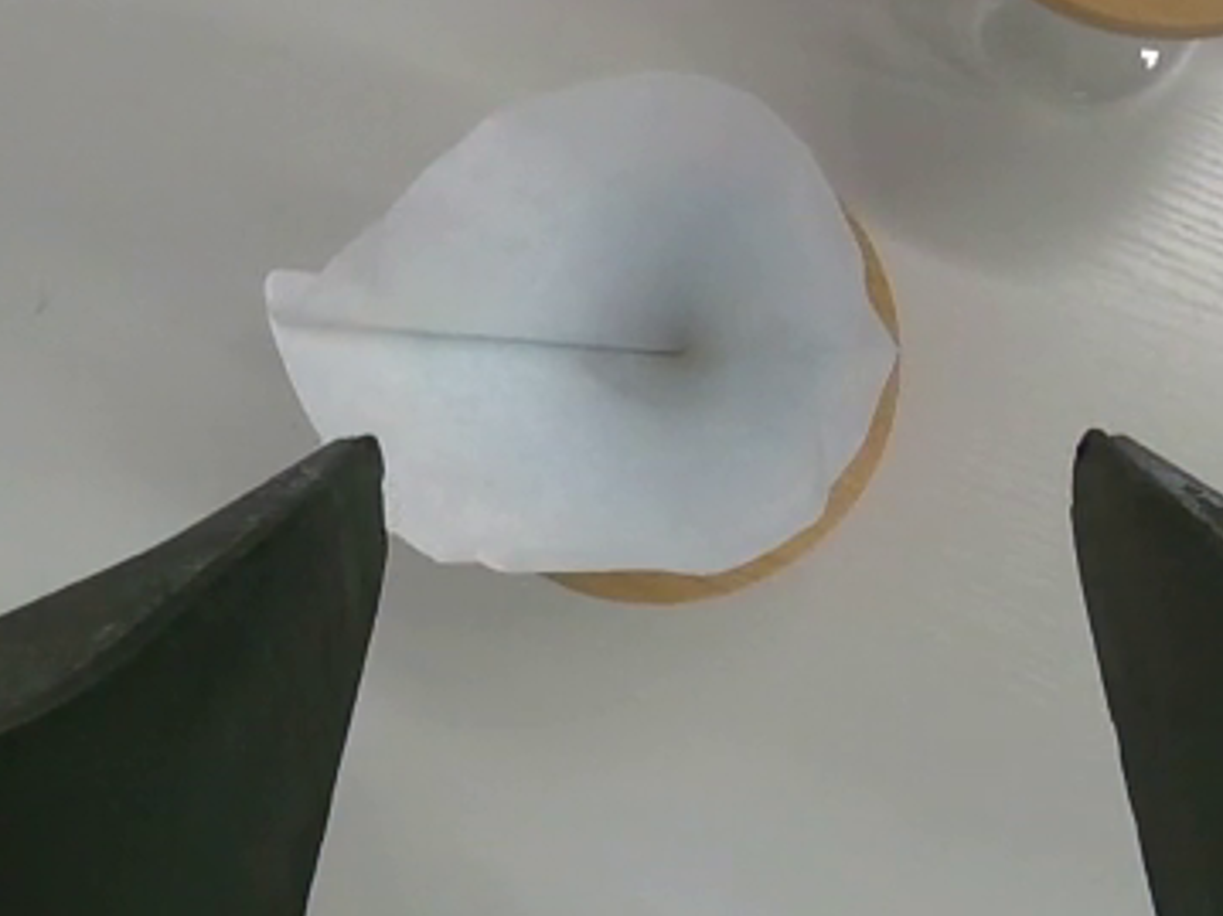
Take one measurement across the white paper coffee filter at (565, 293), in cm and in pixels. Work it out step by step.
Physical size ≈ 9.6 cm
Opposite edges: (456, 143), (758, 559)
Size in pixels = √((758 − 456)² + (559 − 143)²) = 514 px
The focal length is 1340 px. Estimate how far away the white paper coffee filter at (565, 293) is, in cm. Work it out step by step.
Depth = focal length × physical size ÷ size in pixels = 1340 × 9.6 ÷ 514 = 25.0 cm
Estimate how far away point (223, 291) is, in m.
0.50
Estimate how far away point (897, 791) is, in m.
0.44
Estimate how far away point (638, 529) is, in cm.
24.4
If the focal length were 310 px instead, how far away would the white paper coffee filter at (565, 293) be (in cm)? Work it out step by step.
Depth = focal length × physical size ÷ size in pixels = 310 × 9.6 ÷ 514 = 5.8 cm
